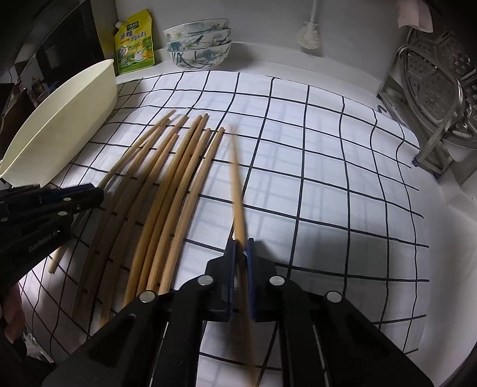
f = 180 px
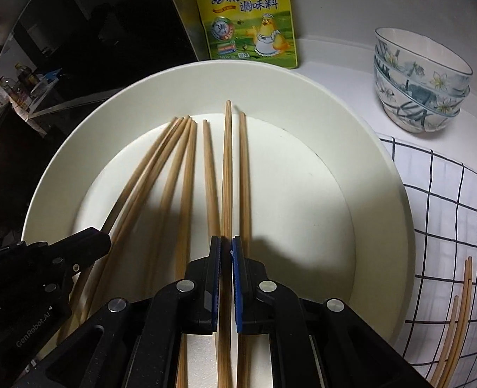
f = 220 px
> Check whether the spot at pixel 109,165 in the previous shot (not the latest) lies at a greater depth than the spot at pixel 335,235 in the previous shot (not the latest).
Yep
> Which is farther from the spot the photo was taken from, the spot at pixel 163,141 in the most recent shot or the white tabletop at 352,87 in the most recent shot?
The white tabletop at 352,87 in the most recent shot
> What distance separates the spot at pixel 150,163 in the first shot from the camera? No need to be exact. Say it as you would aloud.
Sixteen centimetres
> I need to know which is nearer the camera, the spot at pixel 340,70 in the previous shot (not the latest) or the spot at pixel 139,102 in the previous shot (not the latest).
The spot at pixel 139,102 in the previous shot (not the latest)
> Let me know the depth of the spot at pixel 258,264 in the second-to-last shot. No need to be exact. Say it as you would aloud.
Nine centimetres
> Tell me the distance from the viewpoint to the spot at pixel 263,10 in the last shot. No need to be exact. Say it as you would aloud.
Twenty centimetres
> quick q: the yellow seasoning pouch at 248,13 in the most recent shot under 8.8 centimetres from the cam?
Nope
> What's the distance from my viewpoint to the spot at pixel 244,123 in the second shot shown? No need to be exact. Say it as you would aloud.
Nineteen centimetres
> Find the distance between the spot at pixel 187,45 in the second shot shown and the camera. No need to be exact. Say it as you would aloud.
Twenty-two centimetres
